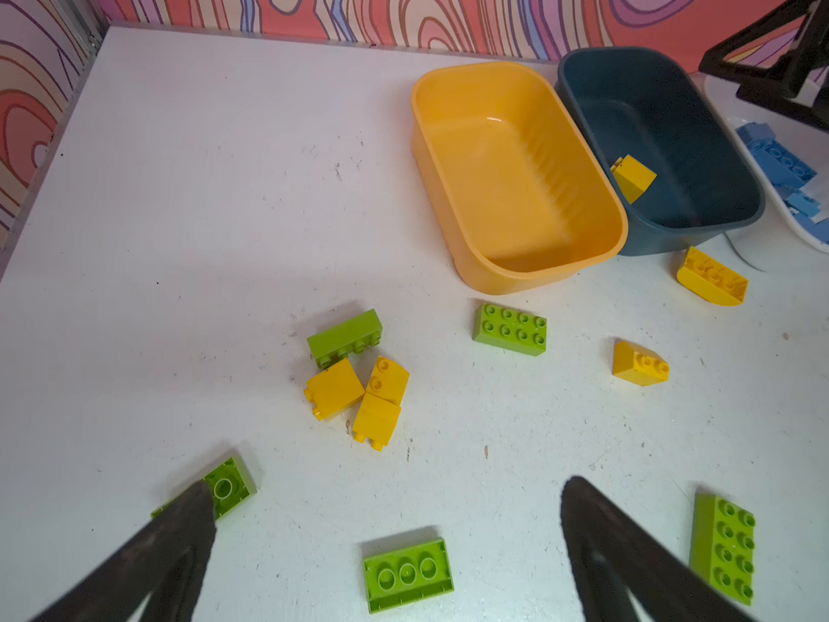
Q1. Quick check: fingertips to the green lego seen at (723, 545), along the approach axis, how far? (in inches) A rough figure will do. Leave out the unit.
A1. 4

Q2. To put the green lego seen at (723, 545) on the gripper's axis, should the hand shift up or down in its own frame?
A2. down

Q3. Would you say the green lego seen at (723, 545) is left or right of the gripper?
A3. right

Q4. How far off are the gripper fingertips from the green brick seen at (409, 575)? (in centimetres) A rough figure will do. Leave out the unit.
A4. 22

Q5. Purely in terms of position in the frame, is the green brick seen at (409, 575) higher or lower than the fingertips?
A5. lower

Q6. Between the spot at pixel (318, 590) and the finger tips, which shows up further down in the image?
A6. the spot at pixel (318, 590)

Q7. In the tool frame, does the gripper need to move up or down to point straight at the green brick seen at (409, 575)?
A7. down

